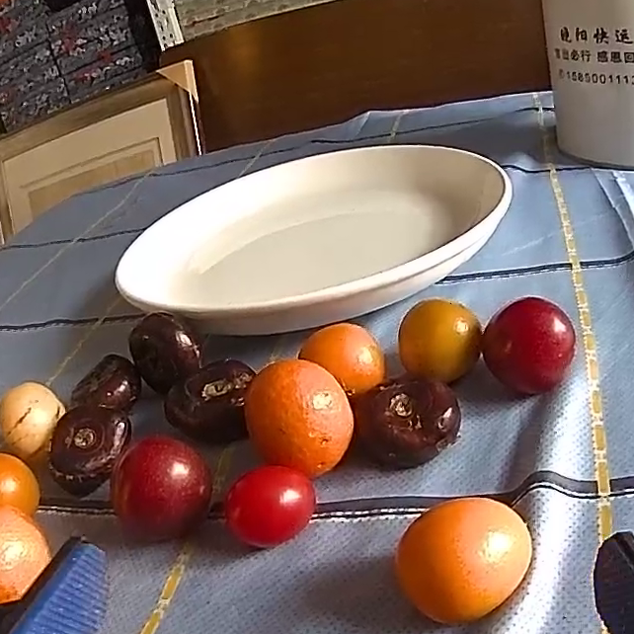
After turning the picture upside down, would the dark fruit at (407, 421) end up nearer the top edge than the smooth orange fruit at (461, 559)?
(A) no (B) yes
A
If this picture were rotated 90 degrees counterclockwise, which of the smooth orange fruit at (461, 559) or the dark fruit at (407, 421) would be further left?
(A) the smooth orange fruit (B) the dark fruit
B
